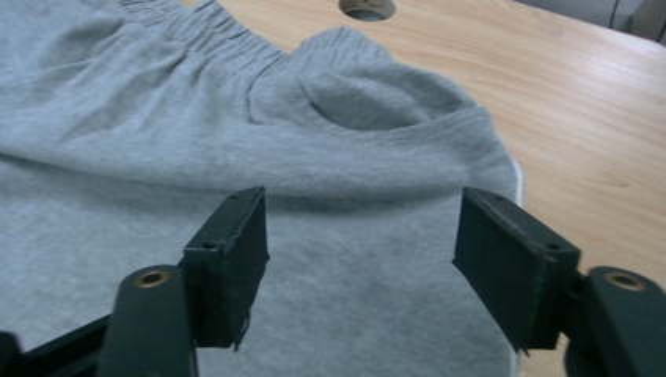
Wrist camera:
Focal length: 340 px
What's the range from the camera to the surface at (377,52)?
I'd say 20 cm.
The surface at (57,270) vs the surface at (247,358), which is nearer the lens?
The surface at (247,358), by the look of it.
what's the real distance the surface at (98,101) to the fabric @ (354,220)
Somewhere around 15 cm.
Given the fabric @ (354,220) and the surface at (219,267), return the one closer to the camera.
I'd say the surface at (219,267).
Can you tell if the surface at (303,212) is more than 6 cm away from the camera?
Yes.
